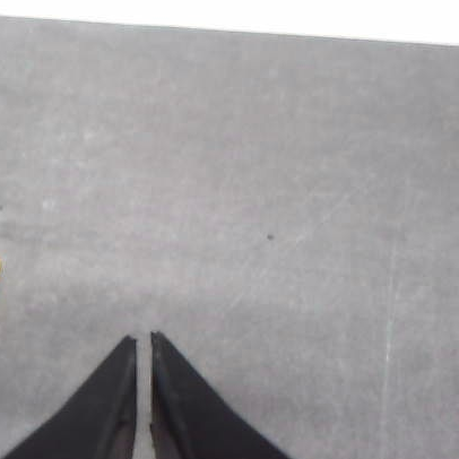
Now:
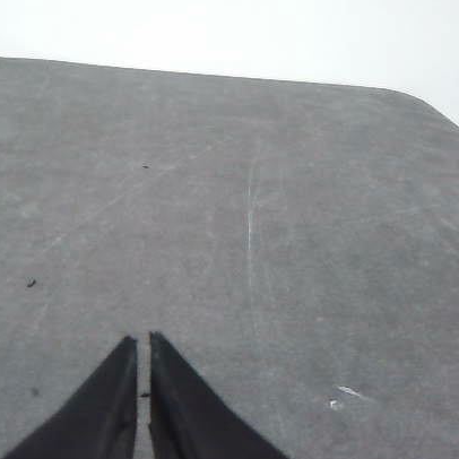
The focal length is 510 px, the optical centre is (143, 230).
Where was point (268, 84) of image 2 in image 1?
[429, 54]
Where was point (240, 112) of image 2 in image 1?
[388, 120]
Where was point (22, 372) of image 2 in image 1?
out of view
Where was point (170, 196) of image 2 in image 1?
[297, 292]
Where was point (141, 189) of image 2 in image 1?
[266, 280]
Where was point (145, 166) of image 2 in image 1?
[270, 236]
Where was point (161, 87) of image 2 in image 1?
[292, 71]
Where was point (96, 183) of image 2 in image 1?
[217, 270]
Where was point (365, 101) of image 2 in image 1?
out of view
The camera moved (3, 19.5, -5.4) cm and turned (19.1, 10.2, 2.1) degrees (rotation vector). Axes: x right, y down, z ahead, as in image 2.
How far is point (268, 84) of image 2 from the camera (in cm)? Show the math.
Same point in image 1: (429, 54)
Lens distortion: small
Without the rotation = (429, 54) rotated by (-19.1, -10.2, -2.1) degrees = (304, 230)
Shift in y = 230 − 84 = 146 px
Pixels from centre = 230 − 230 = 0 px
Depth = (focal length × move down − pixels from centre × move ahead) / shift = (510 × 19.5 − 0 × (-5.4)) / 146 = (9945 − 0) / 146 = 9945 / 146 = 68.1 cm
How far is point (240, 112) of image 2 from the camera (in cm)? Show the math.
Same point in image 1: (388, 120)
Lens distortion: small
Without the rotation = (388, 120) rotated by (-19.1, -10.2, -2.1) degrees = (280, 287)
Shift in y = 287 − 112 = 175 px
Pixels from centre = 287 − 230 = 57 px
Depth = (focal length × move down − pixels from centre × move ahead) / shift = (510 × 19.5 − 57 × (-5.4)) / 175 = (9945 − (-307.8)) / 175 = 10252.8 / 175 = 58.6 cm
